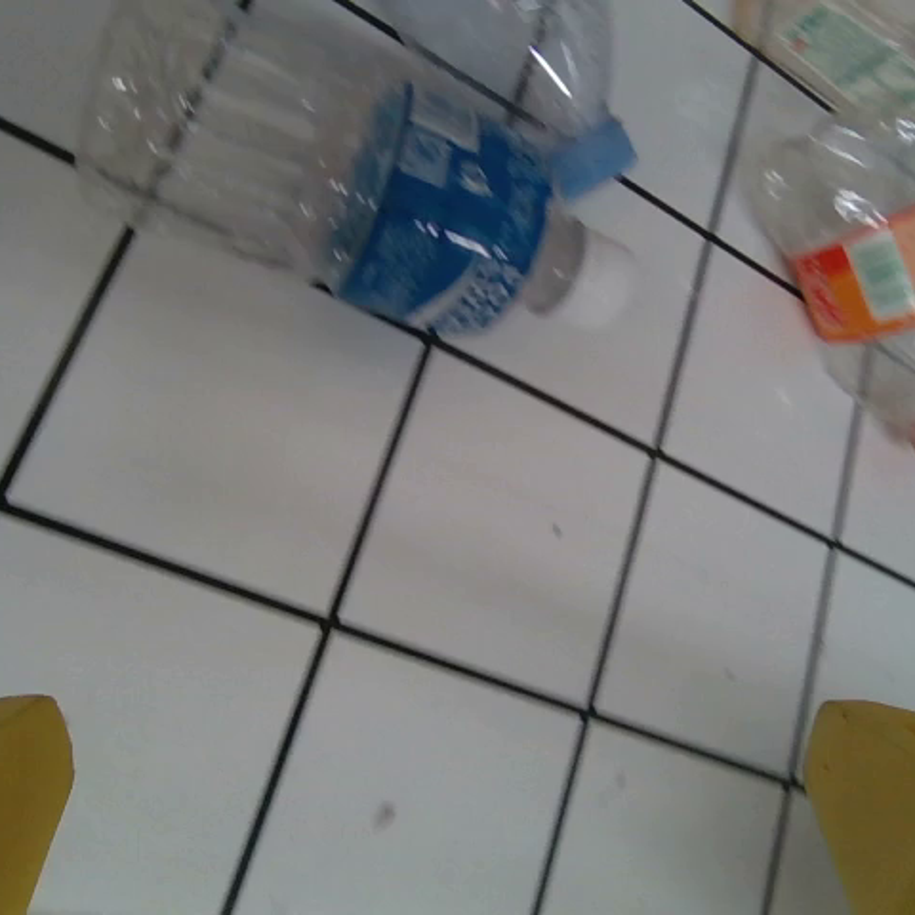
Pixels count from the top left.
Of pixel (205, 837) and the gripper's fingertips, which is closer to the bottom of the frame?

Pixel (205, 837)

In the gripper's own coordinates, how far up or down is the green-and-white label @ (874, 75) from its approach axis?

0.079 m up

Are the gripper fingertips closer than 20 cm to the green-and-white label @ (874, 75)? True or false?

False

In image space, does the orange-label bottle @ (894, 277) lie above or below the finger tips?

Above

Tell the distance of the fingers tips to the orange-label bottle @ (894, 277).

roughly 0.277 m

